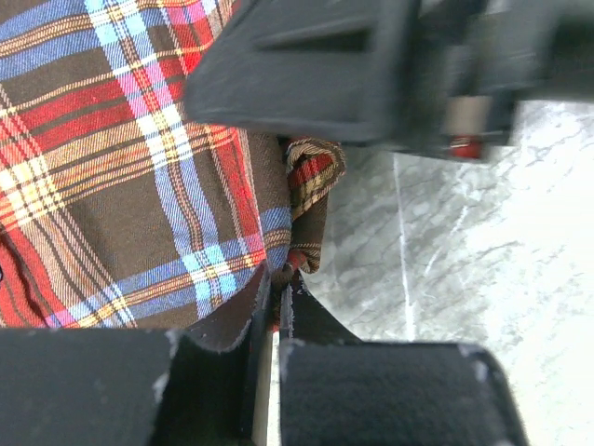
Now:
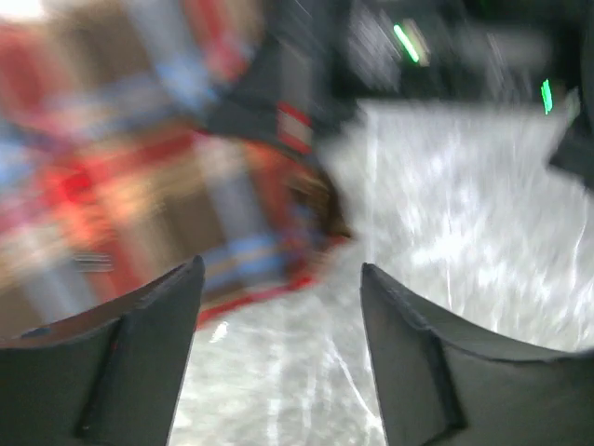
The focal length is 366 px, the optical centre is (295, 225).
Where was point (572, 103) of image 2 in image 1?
out of view
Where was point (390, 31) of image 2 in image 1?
out of view
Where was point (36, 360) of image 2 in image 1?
on the gripper
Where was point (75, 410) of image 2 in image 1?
on the gripper
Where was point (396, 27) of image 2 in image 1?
out of view
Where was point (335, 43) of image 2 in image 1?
out of view
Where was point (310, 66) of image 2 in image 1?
out of view
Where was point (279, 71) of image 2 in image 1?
out of view
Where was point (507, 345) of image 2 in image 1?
on the gripper
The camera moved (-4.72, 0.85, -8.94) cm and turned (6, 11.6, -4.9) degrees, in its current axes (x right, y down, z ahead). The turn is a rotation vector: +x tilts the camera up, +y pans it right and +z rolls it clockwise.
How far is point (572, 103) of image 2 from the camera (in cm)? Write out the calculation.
Same point in image 1: out of view, so can't triangulate
Depth by eye ≈ 14.6 cm
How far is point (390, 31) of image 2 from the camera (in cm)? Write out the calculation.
Same point in image 1: out of view, so can't triangulate
Depth by eye ≈ 16.2 cm
